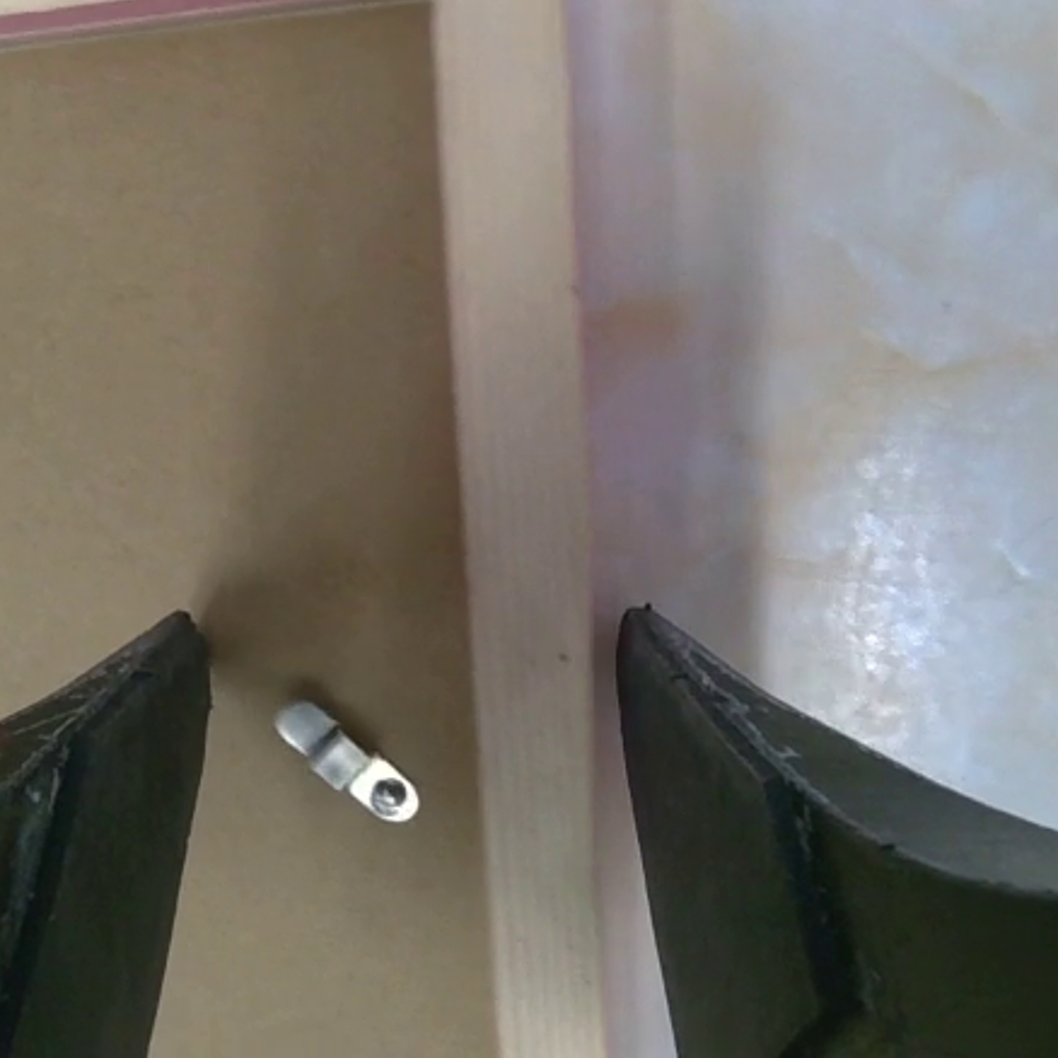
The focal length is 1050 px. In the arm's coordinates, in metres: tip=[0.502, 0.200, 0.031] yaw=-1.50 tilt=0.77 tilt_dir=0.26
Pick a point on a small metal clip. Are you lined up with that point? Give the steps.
Small metal clip: at (346, 757)
Where the gripper would land if lowered straight down: (424, 615)
Gap right in the image ≈ -0.012 m
Gap up in the image ≈ -0.023 m
Image right, in the arm's axes = (cos(yaw), sin(yaw)) = (cos(-1.50), sin(-1.50)) = (0.071, -0.997)
Image up, in the arm's axes = (-sin(yaw), cos(yaw)) = (0.997, 0.071)
Move = gap right × image right + gap up × image up = -0.012 × (0.071, -0.997) + (-0.023) × (0.997, 0.071) = (-0.024, 0.010) m
New position = tip + move = (0.502, 0.200) + (-0.024, 0.010) = (0.478, 0.210) m
Distance to move = √((-0.024)² + 0.010²) = 0.026 m
Lined up (within 0.02 m)? 0.026 ≥ 0.02, so no
